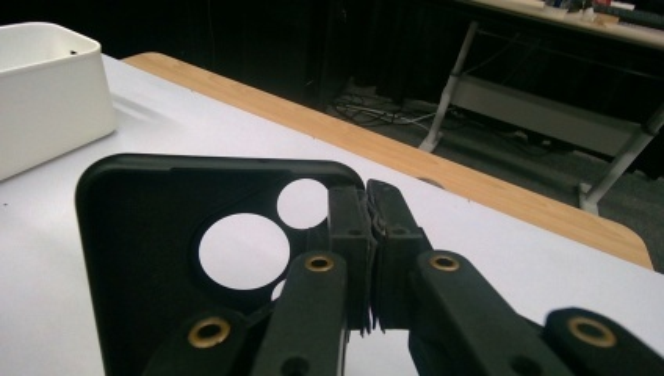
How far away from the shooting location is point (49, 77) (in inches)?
11.70

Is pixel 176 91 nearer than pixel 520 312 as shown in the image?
No

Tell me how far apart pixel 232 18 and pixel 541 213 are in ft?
4.747

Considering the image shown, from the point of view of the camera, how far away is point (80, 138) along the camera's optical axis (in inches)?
13.69

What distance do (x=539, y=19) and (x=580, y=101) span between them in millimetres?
1079

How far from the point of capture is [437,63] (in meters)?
1.963

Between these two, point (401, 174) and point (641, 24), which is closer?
point (401, 174)

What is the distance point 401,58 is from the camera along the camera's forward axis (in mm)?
2009

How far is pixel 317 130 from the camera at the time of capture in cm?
48.3

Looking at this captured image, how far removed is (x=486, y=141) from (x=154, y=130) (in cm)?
187.0

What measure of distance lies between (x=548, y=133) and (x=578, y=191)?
1.090 ft

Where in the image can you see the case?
[157, 235]

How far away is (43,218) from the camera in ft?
0.919

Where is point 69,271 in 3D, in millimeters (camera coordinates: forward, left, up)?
(248, 192, -62)

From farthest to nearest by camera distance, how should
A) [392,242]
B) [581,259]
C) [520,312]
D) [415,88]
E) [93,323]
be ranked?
[415,88] → [581,259] → [520,312] → [93,323] → [392,242]

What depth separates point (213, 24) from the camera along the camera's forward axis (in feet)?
4.678

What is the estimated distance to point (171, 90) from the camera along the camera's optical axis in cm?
47.8

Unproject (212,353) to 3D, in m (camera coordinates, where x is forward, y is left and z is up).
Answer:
(0.050, 0.018, -0.024)
